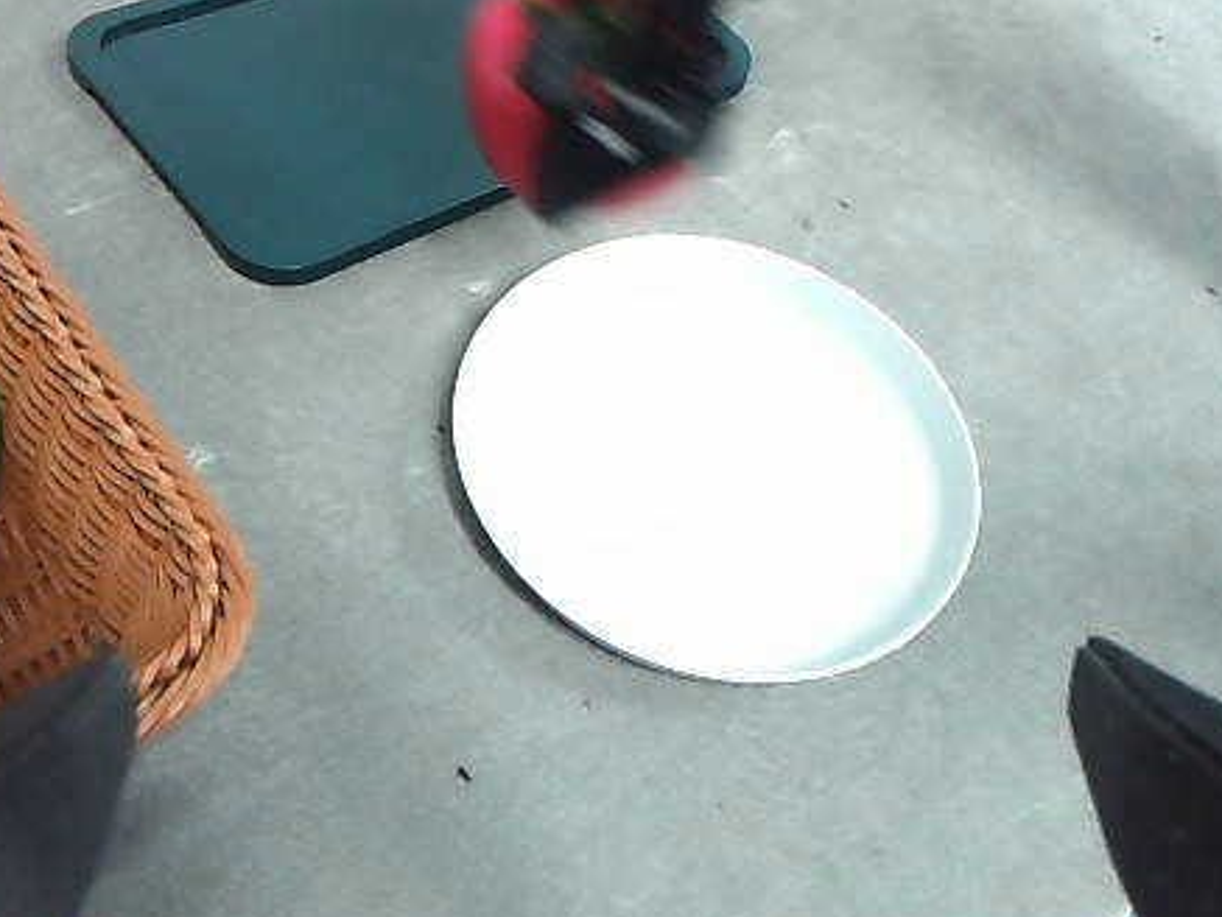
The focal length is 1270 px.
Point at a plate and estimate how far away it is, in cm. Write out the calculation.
Location: (714, 462)
Endpoints: (458, 375), (975, 548)
Apparent span = √((975 − 458)² + (548 − 375)²) = 545 px
True span ≈ 18.8 cm
Depth = focal length × true span / apparent span = 1270 × 18.8 / 545 = 43.8 cm
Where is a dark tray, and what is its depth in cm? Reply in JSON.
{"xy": [322, 96], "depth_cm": 53.3}
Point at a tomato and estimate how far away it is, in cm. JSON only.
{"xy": [501, 85], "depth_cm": 41.4}
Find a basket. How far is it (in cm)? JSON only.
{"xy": [60, 462], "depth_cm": 36.5}
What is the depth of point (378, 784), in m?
0.365
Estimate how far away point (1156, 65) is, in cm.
67.1
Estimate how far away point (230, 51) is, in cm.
54.1
